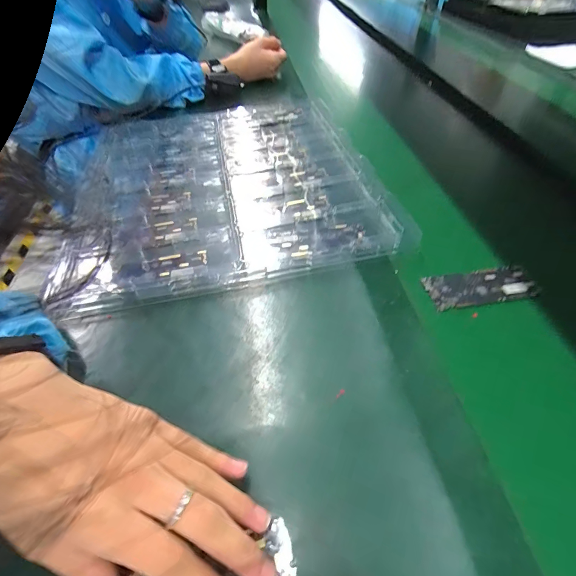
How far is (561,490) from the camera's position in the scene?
0.324 meters

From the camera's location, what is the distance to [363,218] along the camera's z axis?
0.427 m

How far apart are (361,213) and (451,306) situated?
0.158 metres

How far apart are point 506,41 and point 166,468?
1431 mm

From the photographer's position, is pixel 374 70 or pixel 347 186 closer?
pixel 347 186

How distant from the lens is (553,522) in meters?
0.329

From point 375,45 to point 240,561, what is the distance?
1.350m

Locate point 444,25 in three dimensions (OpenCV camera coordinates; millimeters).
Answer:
(631, -1058, 1369)

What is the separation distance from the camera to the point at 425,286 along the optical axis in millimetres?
365

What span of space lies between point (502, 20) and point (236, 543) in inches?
59.61

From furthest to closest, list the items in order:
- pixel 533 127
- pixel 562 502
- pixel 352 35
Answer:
pixel 352 35 > pixel 533 127 > pixel 562 502

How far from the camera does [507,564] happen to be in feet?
0.672

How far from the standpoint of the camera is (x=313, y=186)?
19.39 inches

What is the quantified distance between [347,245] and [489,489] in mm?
259

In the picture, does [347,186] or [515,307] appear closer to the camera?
[515,307]

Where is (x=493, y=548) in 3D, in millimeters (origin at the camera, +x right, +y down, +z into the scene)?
(127, 162, 211)

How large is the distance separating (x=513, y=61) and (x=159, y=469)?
1388mm

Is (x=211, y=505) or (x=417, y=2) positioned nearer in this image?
(x=211, y=505)

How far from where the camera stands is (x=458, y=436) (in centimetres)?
25.3

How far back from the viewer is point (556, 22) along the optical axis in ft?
3.003

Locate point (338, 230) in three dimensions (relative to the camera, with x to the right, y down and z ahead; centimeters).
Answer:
(6.3, -7.1, 41.8)

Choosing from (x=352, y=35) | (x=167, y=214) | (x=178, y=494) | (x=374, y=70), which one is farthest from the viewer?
(x=352, y=35)

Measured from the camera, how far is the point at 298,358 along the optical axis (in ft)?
1.042
